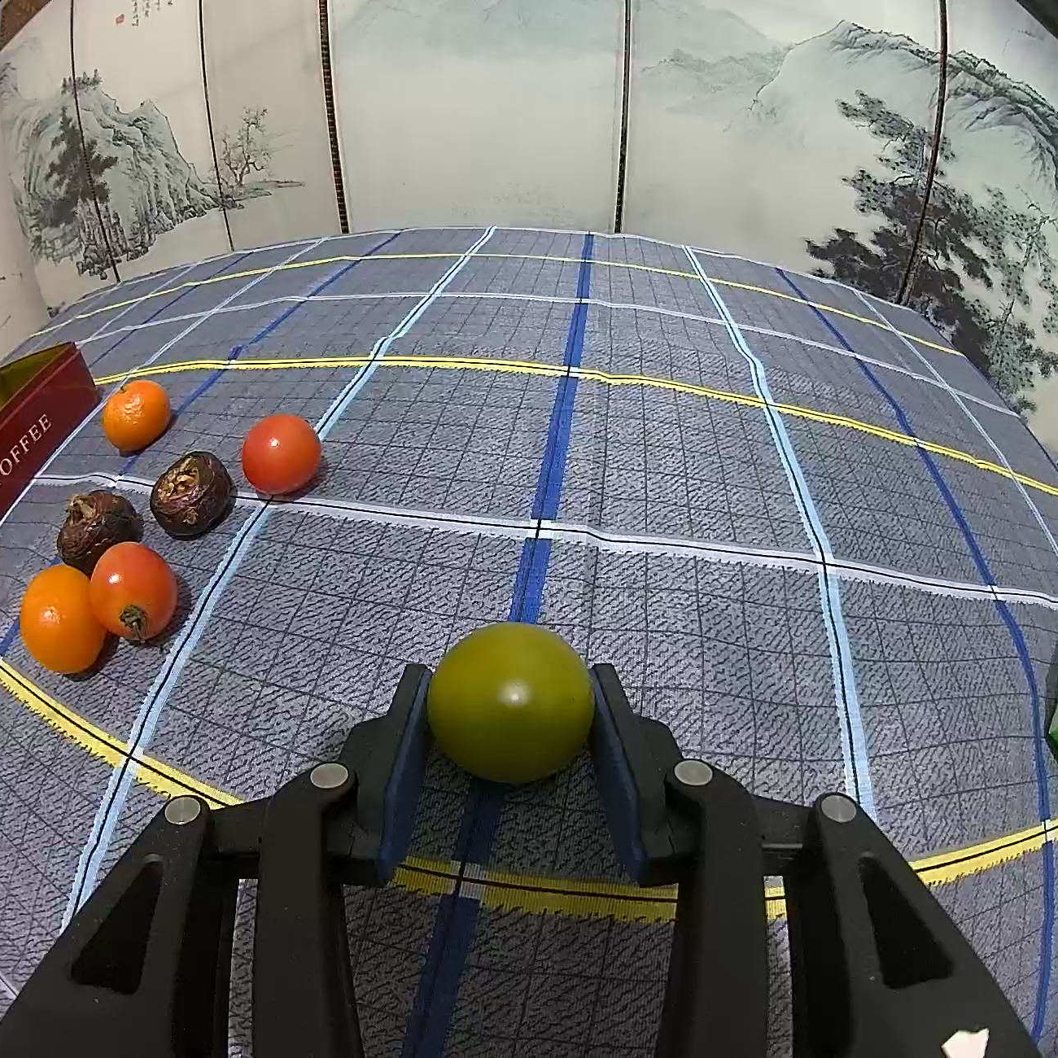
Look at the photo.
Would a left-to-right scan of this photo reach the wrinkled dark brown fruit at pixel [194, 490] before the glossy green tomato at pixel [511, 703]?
Yes
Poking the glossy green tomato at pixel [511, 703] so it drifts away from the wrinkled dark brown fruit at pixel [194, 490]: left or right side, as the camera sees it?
Left
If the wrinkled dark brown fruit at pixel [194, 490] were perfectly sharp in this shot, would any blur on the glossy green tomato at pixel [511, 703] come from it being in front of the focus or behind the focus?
In front of the focus
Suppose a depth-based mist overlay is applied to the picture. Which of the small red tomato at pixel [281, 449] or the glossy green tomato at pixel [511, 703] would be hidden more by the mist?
The small red tomato
